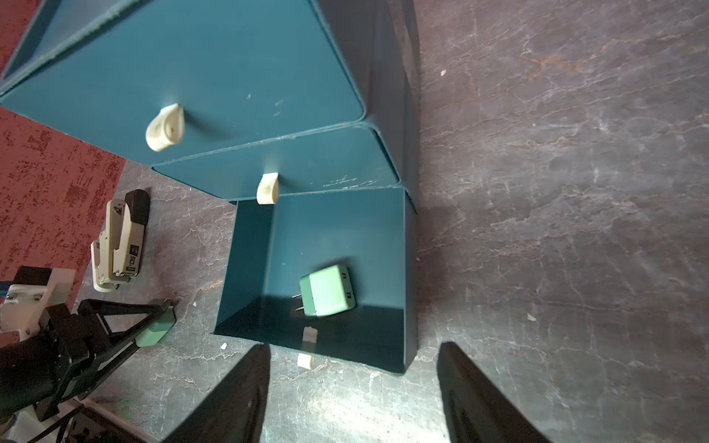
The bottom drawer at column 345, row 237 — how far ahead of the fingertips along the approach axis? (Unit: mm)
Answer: about 173 mm
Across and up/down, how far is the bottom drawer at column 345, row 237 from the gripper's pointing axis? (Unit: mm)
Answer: left by 7 mm; down by 53 mm
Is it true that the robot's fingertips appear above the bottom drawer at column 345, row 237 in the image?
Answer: no
